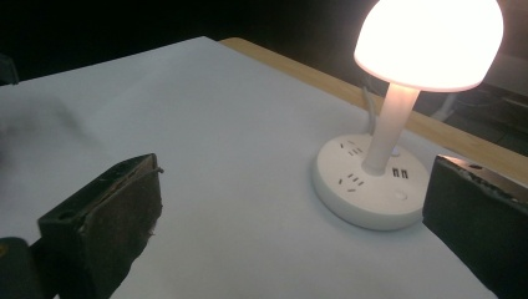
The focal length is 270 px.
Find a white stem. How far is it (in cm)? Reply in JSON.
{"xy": [402, 96], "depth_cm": 21.3}
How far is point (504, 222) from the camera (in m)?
0.063
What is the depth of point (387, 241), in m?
0.249
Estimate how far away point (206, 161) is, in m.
0.320
